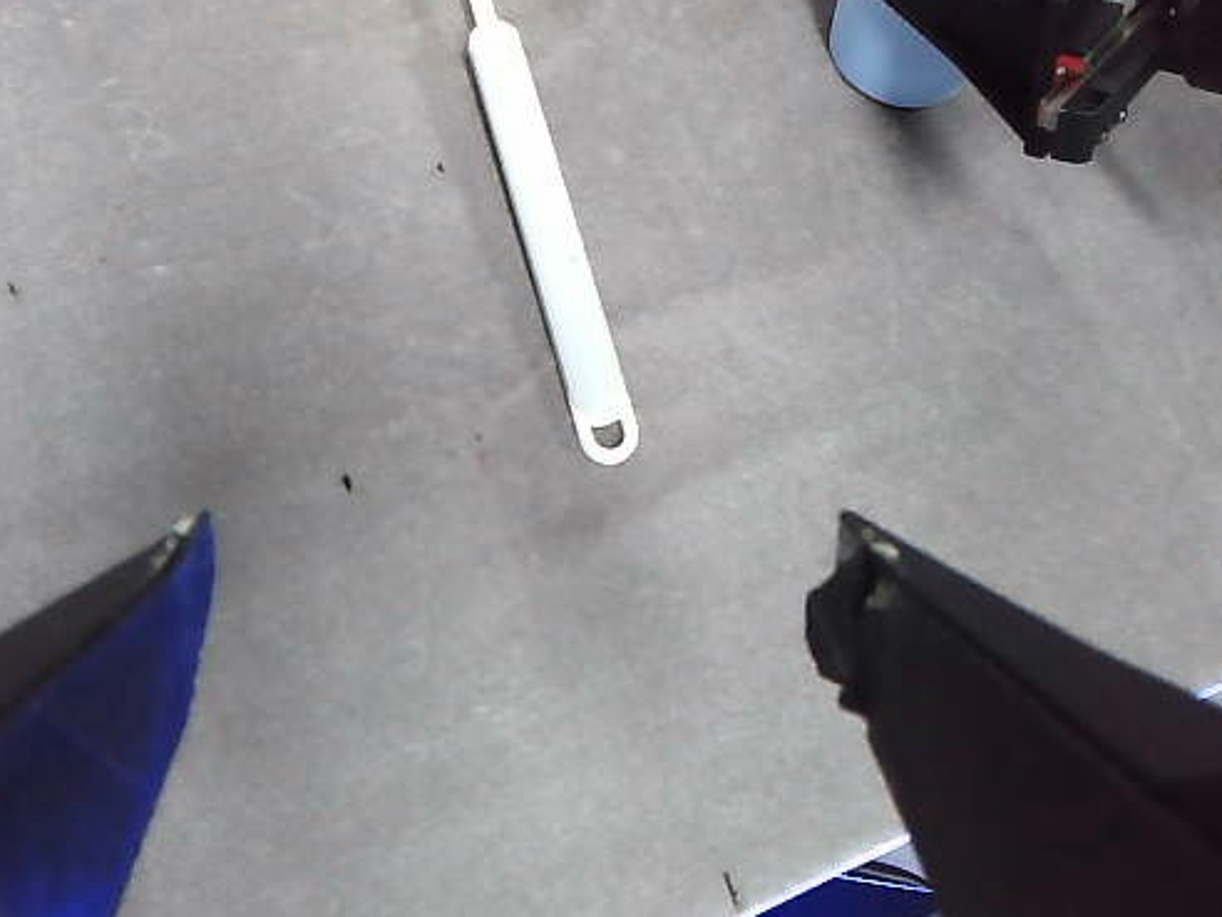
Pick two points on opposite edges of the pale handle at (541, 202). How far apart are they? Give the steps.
Actual size: about 16.3 cm
Edges: (489, 20), (616, 462)
Apparent size = sqrt((616 - 489)^2 + (462 - 20)^2) = 460 px
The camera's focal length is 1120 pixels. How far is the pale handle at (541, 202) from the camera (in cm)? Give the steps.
Depth = focal length * actual size / apparent size = 1120 * 16.3 / 460 = 39.7 cm
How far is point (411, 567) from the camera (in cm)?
33.7
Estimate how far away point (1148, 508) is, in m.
0.38
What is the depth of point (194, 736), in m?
0.31
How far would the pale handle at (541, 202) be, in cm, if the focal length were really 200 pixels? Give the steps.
Depth = focal length * actual size / apparent size = 200 * 16.3 / 460 = 7.1 cm
